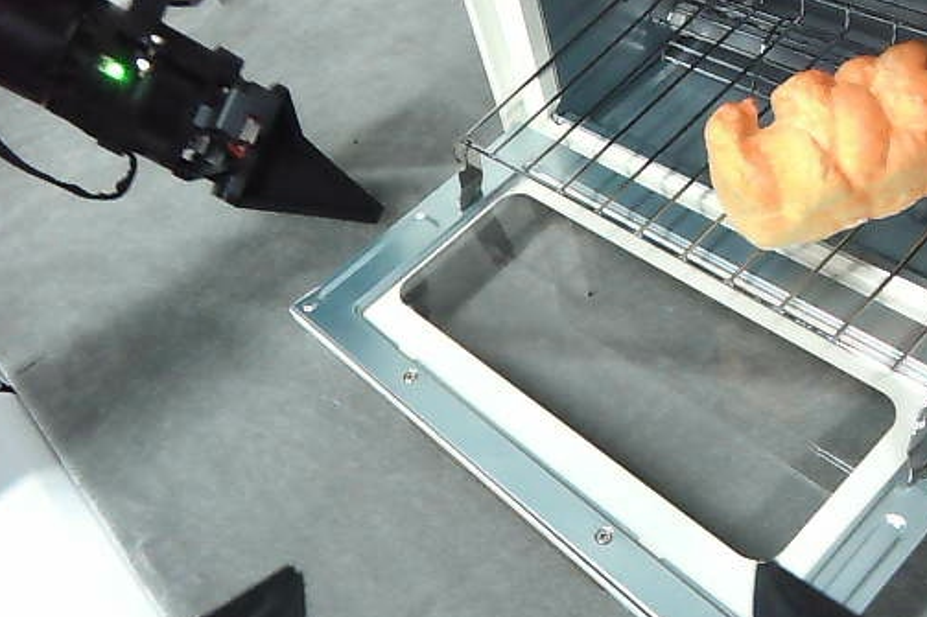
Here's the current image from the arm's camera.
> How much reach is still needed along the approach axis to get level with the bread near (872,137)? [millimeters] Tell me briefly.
Along the tool axis, the bread near (872,137) sits beyond the tool tip by 200 mm.
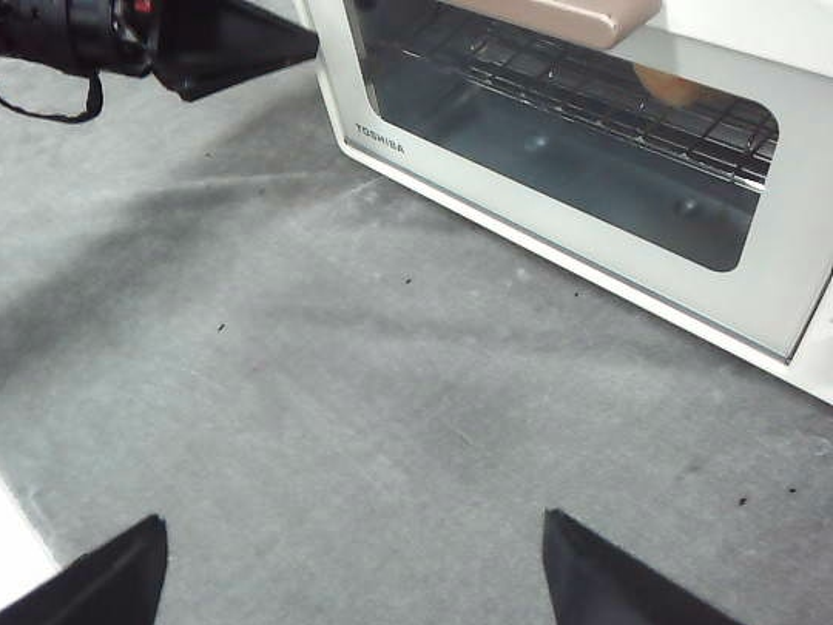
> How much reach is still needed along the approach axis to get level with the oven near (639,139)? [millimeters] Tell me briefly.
Along the tool axis, the oven near (639,139) sits beyond the tool tip by 326 mm.
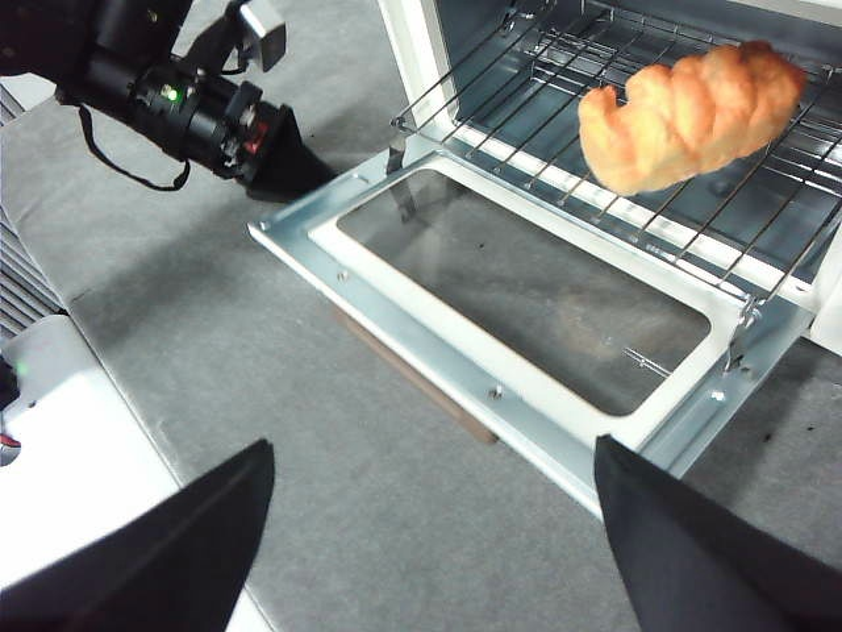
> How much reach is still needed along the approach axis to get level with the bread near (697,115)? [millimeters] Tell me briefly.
Along the tool axis, the bread near (697,115) sits beyond the tool tip by 199 mm.
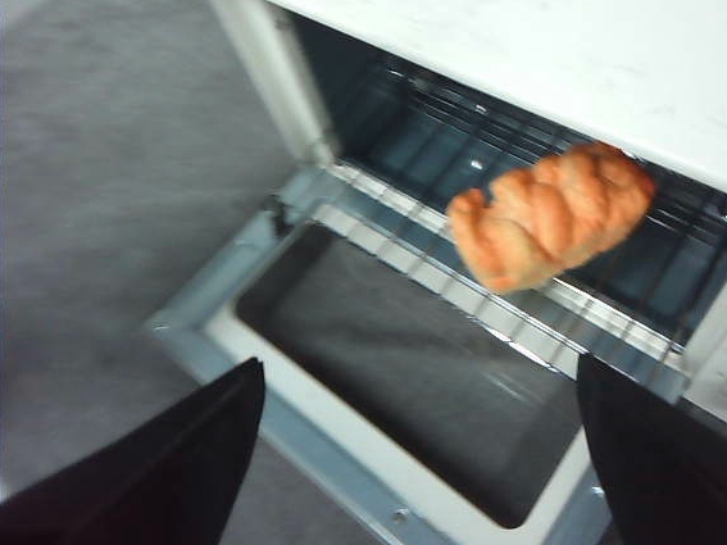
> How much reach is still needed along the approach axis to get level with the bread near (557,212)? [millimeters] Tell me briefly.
Along the tool axis, the bread near (557,212) sits beyond the tool tip by 169 mm.
